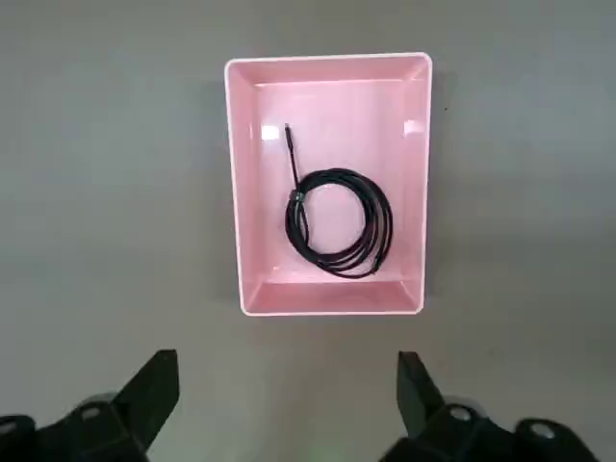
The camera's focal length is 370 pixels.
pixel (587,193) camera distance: 21 inches
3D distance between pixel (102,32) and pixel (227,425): 25 inches
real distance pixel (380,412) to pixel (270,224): 14 inches
